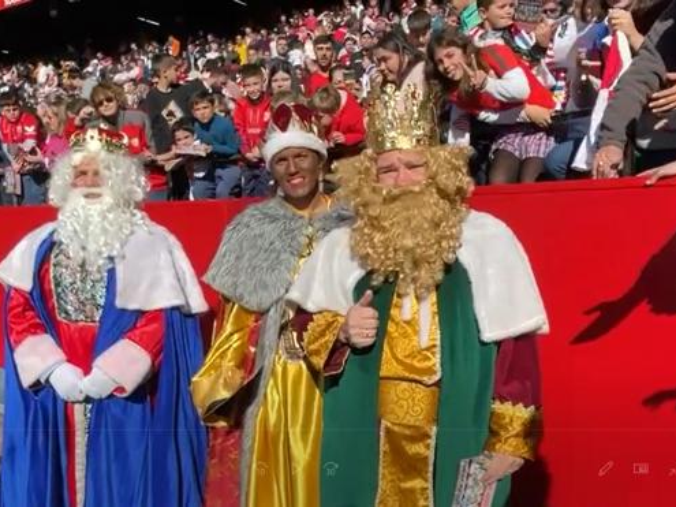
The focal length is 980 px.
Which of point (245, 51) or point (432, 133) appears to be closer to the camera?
point (432, 133)

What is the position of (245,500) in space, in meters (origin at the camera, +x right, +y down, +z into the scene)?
(-0.34, 0.90, 3.56)

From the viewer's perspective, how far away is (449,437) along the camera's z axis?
3.00 meters

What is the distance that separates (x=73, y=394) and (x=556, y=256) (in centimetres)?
202

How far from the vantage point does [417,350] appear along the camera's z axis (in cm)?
299

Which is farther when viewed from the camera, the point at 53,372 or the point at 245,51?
the point at 245,51

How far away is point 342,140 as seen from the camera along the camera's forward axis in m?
5.85

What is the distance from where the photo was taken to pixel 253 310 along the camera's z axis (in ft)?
12.1

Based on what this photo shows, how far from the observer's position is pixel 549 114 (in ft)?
15.4

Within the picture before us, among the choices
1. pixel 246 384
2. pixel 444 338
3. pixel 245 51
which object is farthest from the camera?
pixel 245 51

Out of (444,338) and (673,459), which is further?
(673,459)

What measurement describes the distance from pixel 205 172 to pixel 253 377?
3.57 m

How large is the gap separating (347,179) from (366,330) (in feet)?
1.68

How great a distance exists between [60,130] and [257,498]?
17.6 feet

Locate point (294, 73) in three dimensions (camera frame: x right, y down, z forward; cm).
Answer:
(-38, -157, 853)

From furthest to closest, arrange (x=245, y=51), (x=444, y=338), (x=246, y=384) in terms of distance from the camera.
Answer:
(x=245, y=51), (x=246, y=384), (x=444, y=338)

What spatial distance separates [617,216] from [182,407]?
191cm

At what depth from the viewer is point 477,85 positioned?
4.71 m

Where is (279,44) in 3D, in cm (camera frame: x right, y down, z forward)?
(-66, -233, 1095)

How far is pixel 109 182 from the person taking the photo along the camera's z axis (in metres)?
4.07

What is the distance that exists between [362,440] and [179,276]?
51.9 inches

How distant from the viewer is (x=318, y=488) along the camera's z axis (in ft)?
10.9

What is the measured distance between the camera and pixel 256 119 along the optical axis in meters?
6.96
